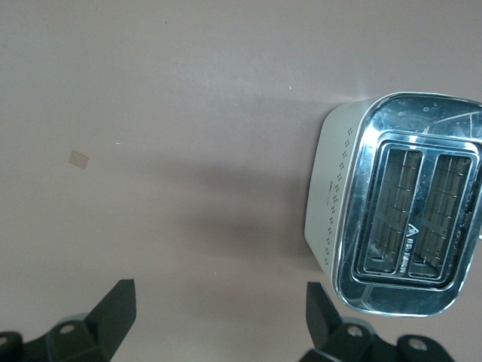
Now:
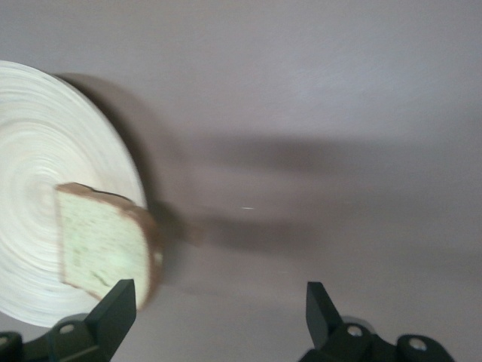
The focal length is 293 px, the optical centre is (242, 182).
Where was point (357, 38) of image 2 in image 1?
[182, 50]
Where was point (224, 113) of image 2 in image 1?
[105, 82]
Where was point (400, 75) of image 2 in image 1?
[203, 73]
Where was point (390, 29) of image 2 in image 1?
[198, 49]
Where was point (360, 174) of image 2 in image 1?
[183, 126]
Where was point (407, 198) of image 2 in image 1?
[207, 142]
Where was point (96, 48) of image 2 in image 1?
[16, 25]
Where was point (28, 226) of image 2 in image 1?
out of view
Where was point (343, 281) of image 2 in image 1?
[174, 191]
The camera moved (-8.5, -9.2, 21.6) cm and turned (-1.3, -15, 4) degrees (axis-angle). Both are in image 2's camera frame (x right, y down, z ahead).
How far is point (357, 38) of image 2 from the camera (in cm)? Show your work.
Match in image 1: (182, 50)
Lens distortion: small
Corrected for the turn = (182, 50) rotated by (1.3, 15, -4) degrees = (250, 47)
Shift in x = 250 - 357 = -107 px
Pixels from centre = 250 - 242 = 8 px
Depth = (focal length × move right - pixels from centre × move ahead) / shift = (293 × (-8.5) - 8 × 21.6) / (-107) = (-2490.5 - 172.8) / (-107) = -2663.3 / (-107) = 24.9 cm
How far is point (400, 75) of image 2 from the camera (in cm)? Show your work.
Match in image 1: (203, 73)
Lens distortion: small
Corrected for the turn = (203, 73) rotated by (1.3, 15, -4) degrees = (272, 66)
Shift in x = 272 - 400 = -128 px
Pixels from centre = 272 - 242 = 30 px
Depth = (focal length × move right - pixels from centre × move ahead) / shift = (293 × (-8.5) - 30 × 21.6) / (-128) = (-2490.5 - 648) / (-128) = -3138.5 / (-128) = 24.5 cm
